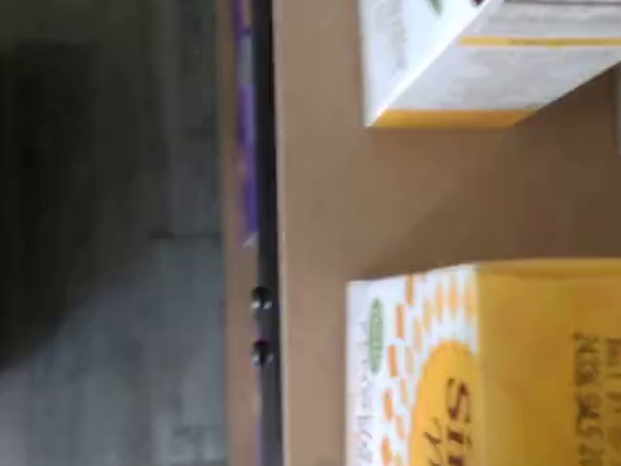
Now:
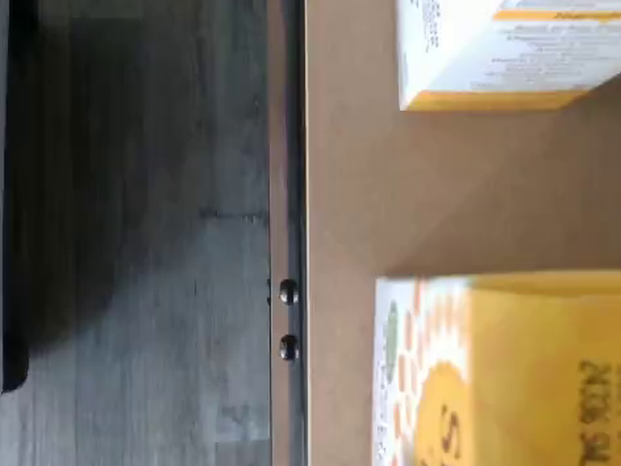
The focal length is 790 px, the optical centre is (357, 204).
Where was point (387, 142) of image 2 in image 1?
[355, 157]
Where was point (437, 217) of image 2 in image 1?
[402, 226]
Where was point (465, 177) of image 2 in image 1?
[426, 188]
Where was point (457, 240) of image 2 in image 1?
[420, 246]
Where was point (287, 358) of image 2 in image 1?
[259, 363]
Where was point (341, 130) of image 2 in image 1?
[312, 146]
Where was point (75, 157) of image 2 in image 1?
[23, 179]
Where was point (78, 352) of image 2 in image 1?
[27, 376]
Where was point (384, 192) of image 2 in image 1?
[353, 203]
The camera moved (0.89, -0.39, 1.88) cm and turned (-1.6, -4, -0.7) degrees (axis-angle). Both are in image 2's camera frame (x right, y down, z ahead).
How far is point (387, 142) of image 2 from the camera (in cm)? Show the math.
Same point in image 1: (355, 157)
Lens distortion: small
Without the rotation = (355, 157) rotated by (1.6, 4, 0.7) degrees = (411, 135)
Shift in x = 411 − 387 = 24 px
Pixels from centre = 411 − 357 = 54 px
Depth = (focal length × move right − pixels from centre × move ahead) / shift = (790 × 0.89 − 54 × 1.88) / 24 = (703.1 − 101.52) / 24 = 601.58 / 24 = 25.1 cm
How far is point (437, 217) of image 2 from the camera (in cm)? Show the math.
Same point in image 1: (402, 226)
Lens distortion: small
Without the rotation = (402, 226) rotated by (1.6, 4, 0.7) degrees = (457, 205)
Shift in x = 457 − 437 = 20 px
Pixels from centre = 457 − 357 = 100 px
Depth = (focal length × move right − pixels from centre × move ahead) / shift = (790 × 0.89 − 100 × 1.88) / 20 = (703.1 − 188) / 20 = 515.1 / 20 = 25.8 cm
